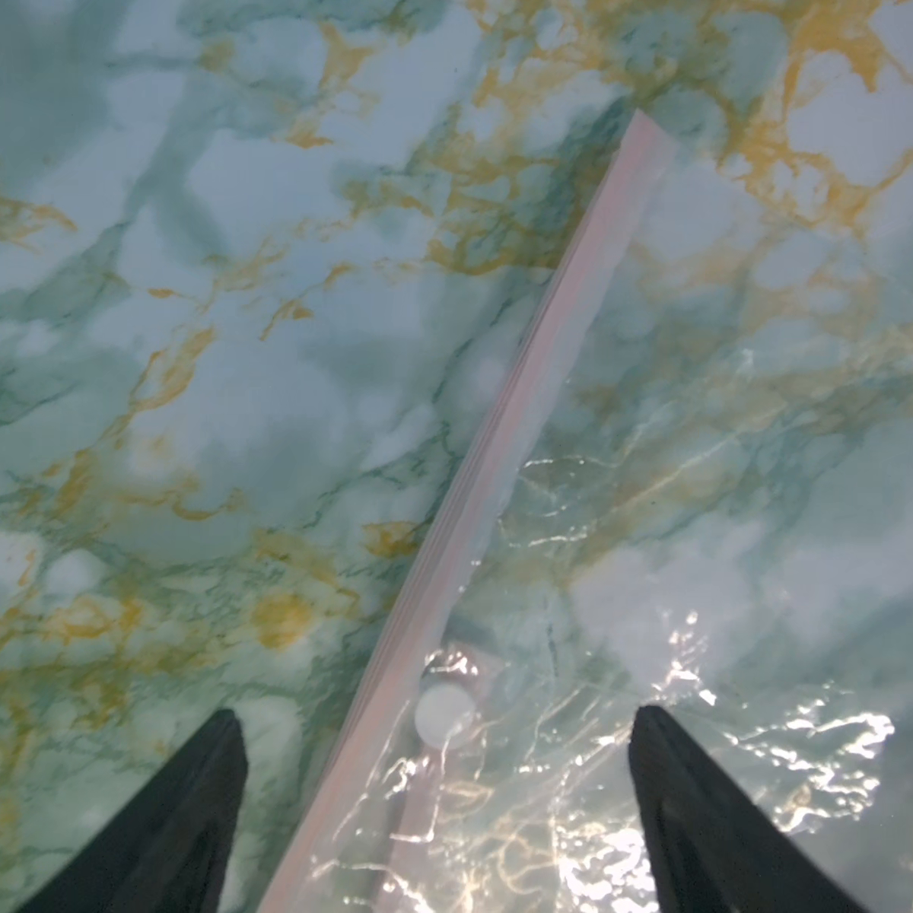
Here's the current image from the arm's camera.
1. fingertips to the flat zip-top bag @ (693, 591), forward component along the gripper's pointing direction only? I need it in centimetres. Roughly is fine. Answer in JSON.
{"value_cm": 4}
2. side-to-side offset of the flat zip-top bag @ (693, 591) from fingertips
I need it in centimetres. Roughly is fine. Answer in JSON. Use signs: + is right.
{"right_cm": 7}
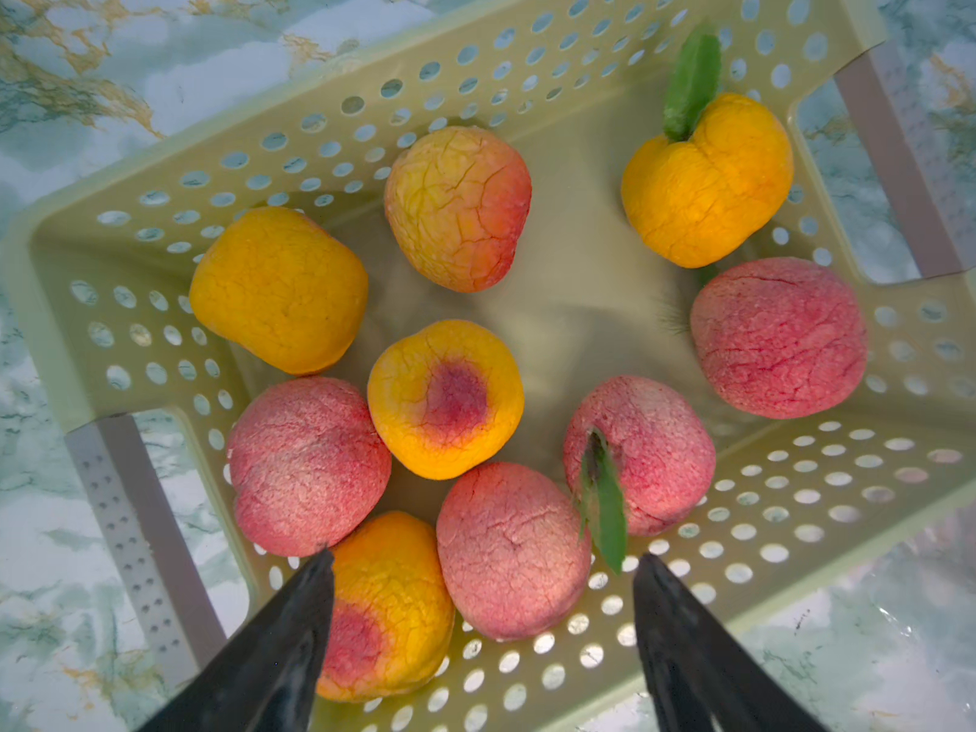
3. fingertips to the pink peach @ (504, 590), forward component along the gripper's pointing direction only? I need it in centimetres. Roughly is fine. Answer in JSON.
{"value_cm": 4}
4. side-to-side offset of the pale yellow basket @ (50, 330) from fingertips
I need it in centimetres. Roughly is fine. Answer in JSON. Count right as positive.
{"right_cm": -13}
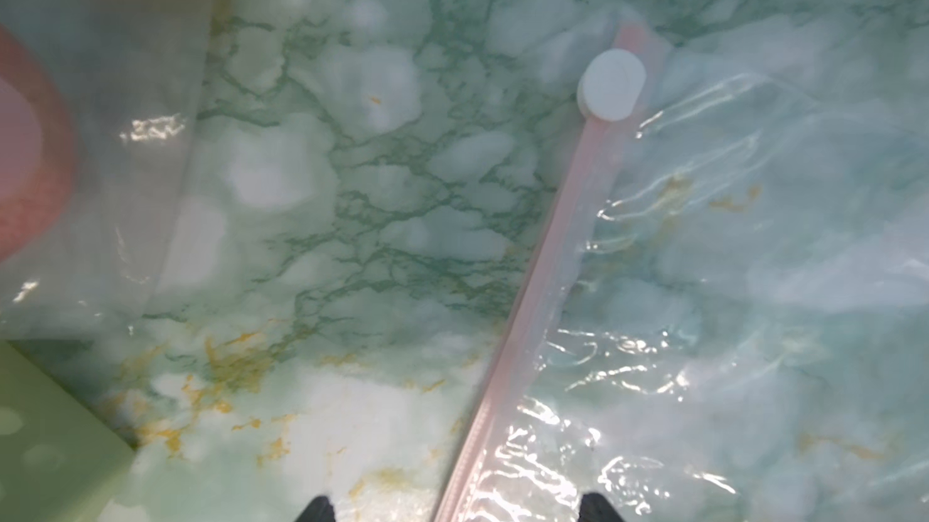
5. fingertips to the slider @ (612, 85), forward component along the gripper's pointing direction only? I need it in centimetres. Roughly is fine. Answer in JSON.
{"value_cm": 6}
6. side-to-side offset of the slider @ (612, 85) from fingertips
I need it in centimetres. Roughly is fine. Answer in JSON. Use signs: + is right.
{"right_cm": 4}
